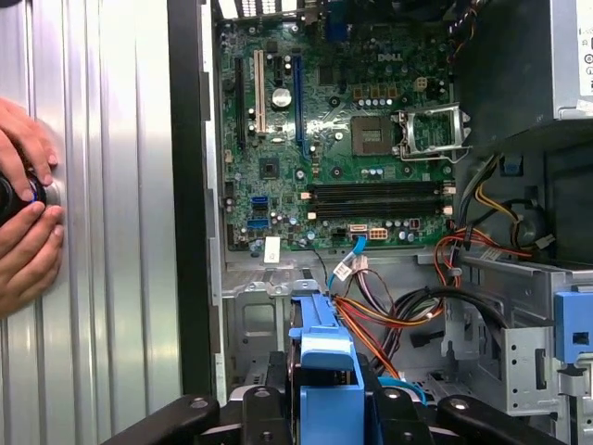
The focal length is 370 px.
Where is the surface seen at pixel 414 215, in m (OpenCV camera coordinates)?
(0.125, -0.013, 0.388)

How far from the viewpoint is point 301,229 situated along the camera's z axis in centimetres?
38.9

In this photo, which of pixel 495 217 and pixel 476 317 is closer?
pixel 476 317

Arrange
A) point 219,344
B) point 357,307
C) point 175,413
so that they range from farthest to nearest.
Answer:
point 357,307, point 219,344, point 175,413

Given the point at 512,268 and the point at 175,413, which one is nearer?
the point at 175,413

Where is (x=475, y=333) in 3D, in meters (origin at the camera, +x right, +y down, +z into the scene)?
(0.172, 0.102, 0.350)

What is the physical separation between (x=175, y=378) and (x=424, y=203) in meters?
0.335

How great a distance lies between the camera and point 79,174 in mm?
404

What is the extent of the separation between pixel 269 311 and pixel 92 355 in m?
0.205

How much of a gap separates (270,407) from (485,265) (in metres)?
0.285

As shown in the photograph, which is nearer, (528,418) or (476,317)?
(528,418)

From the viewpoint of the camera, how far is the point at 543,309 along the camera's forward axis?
257mm

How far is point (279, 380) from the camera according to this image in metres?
0.120

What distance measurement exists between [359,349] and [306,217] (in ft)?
0.524

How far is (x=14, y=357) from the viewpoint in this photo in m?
0.403

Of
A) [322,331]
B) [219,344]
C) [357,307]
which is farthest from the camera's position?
[357,307]

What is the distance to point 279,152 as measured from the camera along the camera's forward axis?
1.275 ft

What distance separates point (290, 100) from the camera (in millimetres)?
383

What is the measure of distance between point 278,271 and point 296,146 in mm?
132

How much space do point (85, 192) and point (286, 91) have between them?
9.76 inches

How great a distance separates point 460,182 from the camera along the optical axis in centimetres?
40.1

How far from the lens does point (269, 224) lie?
388 millimetres

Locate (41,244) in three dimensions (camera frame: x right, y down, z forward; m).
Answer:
(-0.266, 0.018, 0.378)
